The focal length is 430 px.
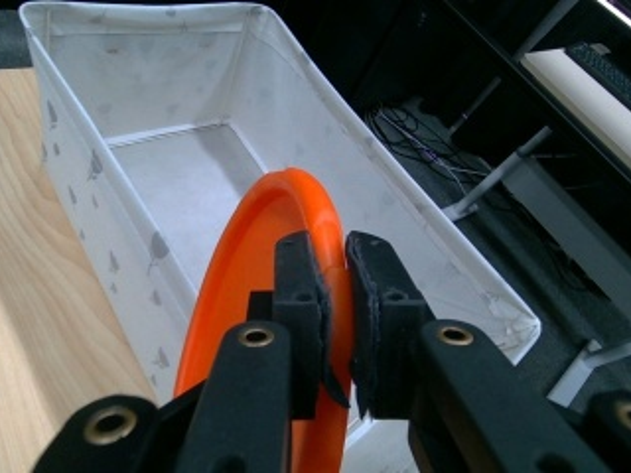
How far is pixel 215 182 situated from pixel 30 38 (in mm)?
263

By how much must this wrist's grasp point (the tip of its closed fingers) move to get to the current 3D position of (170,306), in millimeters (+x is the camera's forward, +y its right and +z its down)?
(174, -102, 41)

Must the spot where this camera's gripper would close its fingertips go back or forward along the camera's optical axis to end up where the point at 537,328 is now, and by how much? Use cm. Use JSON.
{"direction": "forward", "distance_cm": 28.3}

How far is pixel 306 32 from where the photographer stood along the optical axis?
1504mm

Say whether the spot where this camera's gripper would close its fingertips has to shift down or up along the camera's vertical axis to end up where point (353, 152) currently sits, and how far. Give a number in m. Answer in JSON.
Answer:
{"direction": "up", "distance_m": 0.102}

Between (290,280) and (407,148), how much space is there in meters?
2.008

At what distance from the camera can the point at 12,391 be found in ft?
1.170

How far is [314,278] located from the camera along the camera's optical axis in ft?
0.291

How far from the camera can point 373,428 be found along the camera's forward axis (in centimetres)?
46.8

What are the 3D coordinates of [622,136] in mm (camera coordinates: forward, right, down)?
(1054, 732, -238)

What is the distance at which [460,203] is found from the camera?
1.814 metres

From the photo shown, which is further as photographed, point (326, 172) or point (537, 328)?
point (326, 172)

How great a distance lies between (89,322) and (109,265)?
0.079m

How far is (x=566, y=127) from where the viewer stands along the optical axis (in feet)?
3.178

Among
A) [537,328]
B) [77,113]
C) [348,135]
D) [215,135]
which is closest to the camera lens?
[77,113]

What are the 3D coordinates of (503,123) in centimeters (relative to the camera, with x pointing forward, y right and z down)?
(200.9, 86.4, -52.2)

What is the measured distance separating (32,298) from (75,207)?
0.098 metres

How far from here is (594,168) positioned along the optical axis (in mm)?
953

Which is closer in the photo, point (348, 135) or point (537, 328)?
point (537, 328)

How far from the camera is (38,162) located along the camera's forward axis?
1.583 ft

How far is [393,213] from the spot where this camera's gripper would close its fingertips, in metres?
0.379

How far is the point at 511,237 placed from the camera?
1.997m

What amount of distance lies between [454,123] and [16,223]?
2086 mm

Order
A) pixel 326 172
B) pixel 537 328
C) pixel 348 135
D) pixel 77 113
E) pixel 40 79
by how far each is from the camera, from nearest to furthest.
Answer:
pixel 77 113
pixel 40 79
pixel 537 328
pixel 348 135
pixel 326 172

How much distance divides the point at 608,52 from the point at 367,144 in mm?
1322

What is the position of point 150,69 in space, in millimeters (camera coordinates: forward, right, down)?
(484, -190, -192)

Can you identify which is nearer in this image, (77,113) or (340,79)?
(77,113)
